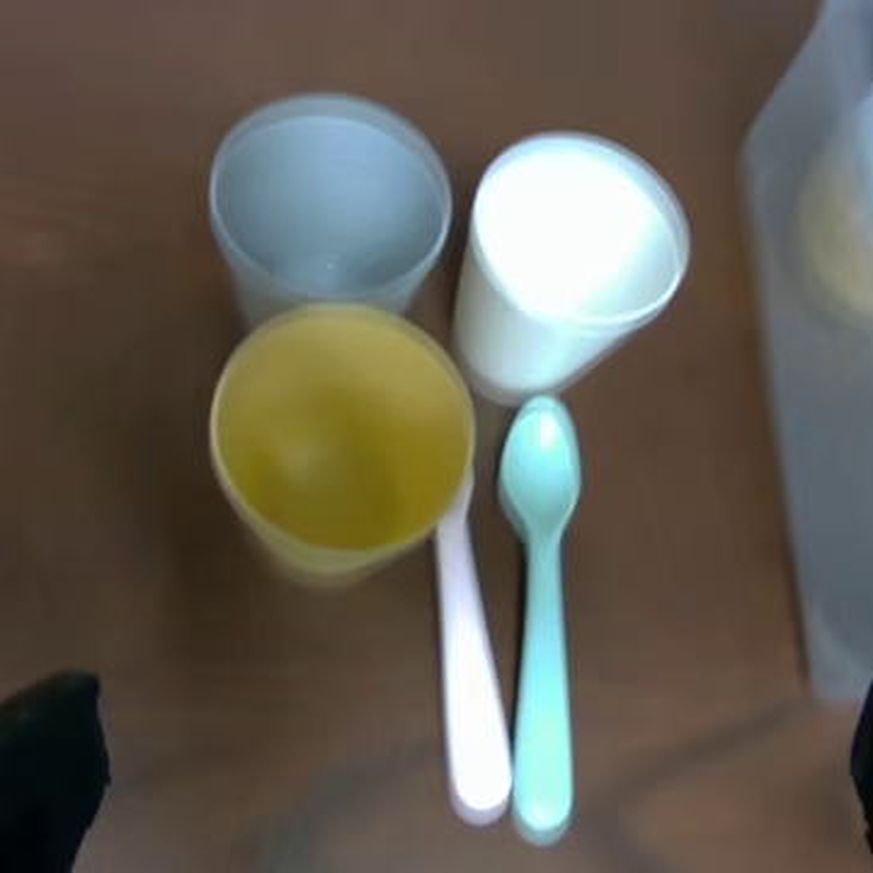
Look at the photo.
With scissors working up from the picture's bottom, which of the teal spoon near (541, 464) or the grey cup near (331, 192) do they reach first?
The teal spoon
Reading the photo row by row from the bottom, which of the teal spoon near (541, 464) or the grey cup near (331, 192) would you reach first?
The teal spoon
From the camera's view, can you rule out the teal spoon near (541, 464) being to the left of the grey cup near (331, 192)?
Yes
